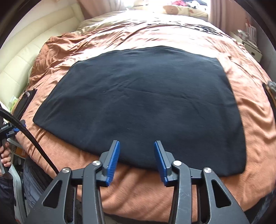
Input: What's the z-distance of the point at (98, 124) from the camera? [m] A rough figure will do.
Output: I'd say 0.20 m.
Input: Who's closer to the camera, the point at (196, 33) or the point at (119, 118)?
Output: The point at (119, 118) is closest.
Input: So how far away from us is the point at (108, 76) in this picture? [m] A rough figure will do.
Output: It's 0.26 m away.
Input: i need the depth for the folded black garment at (147, 106)
[m] A rough figure will do.
Output: 0.20 m or so.
Input: When you look at this picture and think about how far things are from the camera, which would you say is nearer, the point at (223, 132) or the point at (119, 89)?
Output: Going with the point at (223, 132).
Input: Please estimate how far the point at (98, 124) lies from the point at (145, 167). [m] A rough figure will do.
Output: About 0.12 m.
Input: How far off is the point at (145, 167) from whoever took this picture? [m] A rough figure will do.
Output: That's 0.15 m.
